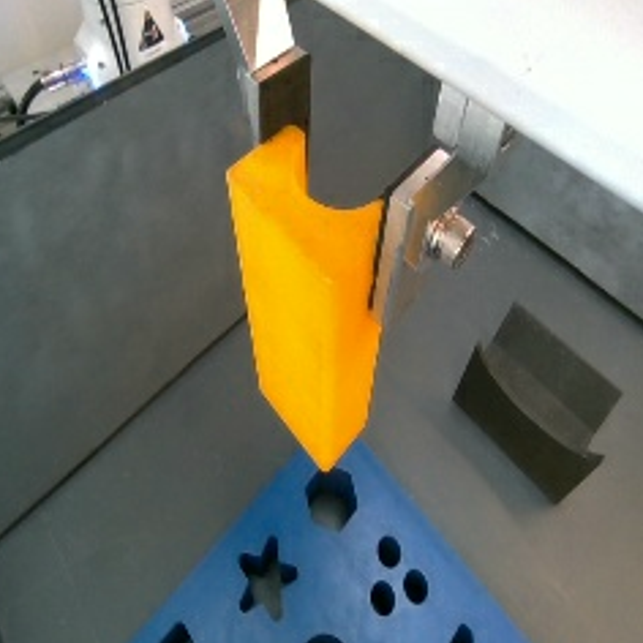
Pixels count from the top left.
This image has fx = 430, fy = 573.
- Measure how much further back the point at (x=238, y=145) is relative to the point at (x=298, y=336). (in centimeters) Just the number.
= 33
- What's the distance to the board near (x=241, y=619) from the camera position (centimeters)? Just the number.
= 30
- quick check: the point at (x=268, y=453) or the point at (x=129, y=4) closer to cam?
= point at (x=268, y=453)
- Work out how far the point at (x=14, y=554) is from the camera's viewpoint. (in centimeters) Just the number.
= 36
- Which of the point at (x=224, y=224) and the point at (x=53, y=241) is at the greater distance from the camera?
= point at (x=224, y=224)
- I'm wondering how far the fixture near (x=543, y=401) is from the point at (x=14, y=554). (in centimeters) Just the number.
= 52
